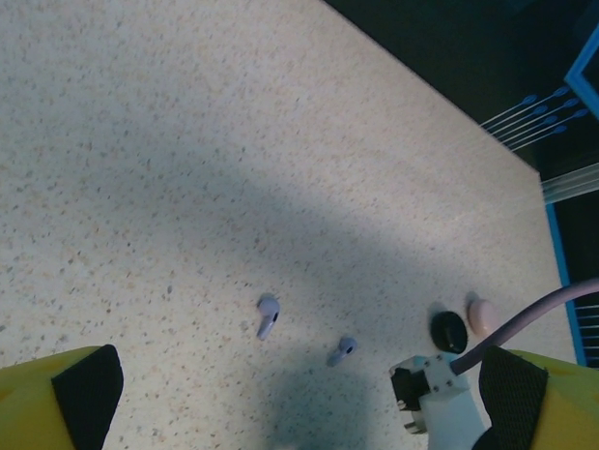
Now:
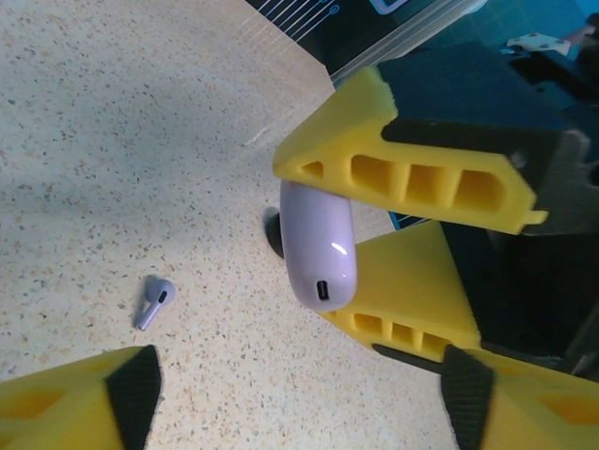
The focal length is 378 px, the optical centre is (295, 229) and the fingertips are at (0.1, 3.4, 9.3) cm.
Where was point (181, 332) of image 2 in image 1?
[352, 376]
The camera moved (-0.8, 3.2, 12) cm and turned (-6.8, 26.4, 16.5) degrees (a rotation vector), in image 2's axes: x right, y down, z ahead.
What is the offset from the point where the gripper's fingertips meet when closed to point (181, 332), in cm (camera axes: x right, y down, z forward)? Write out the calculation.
Same point in image 1: (352, 376)
Lens distortion: small, but the shift is too small to rely on once the turn is undone
Depth ≈ 22.7 cm
Right of the camera = (x - centre x) * depth / focal length = (181 - 295) * 22.7 / 378 = -6.8 cm
Down from the camera = (y - centre y) * depth / focal length = (332 - 229) * 22.7 / 378 = 6.2 cm
Offset = (right, down, depth) - fingertips = (-6.8, 6.2, 22.7) - (0.1, 3.4, 9.3) = (-6.9, 2.8, 13.4) cm
Would the fingertips close on that exact spot? no
